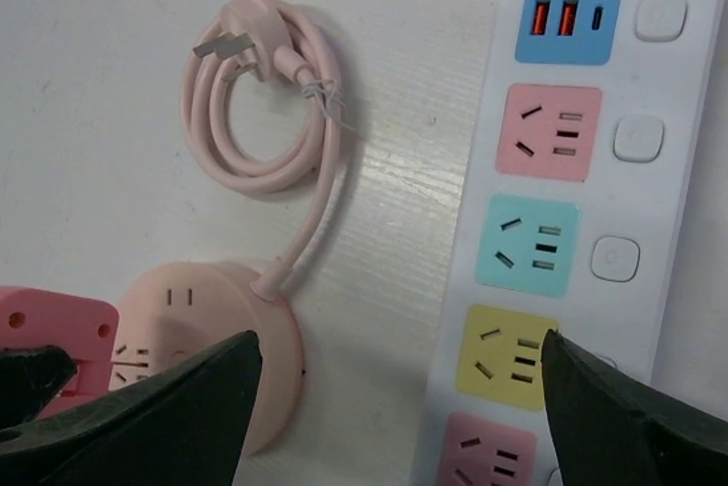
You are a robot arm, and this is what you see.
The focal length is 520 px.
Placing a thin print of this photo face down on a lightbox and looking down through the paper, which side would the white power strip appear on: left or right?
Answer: left
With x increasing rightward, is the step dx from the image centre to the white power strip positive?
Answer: yes
